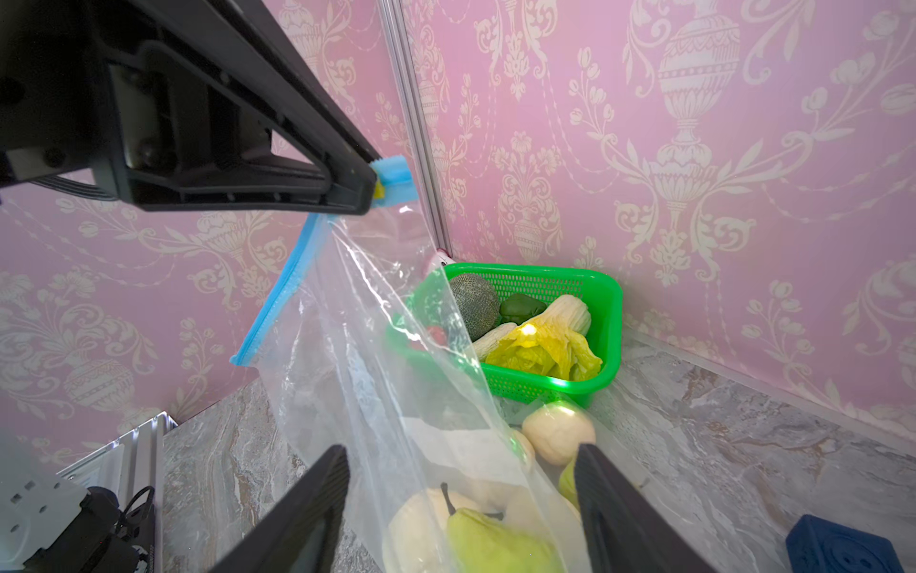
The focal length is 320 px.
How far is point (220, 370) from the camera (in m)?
0.693
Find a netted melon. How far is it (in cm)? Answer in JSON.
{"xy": [472, 289], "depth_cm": 57.7}
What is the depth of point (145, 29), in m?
0.086
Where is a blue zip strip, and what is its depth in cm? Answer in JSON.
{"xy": [392, 170], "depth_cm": 11.2}
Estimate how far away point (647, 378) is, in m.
0.502
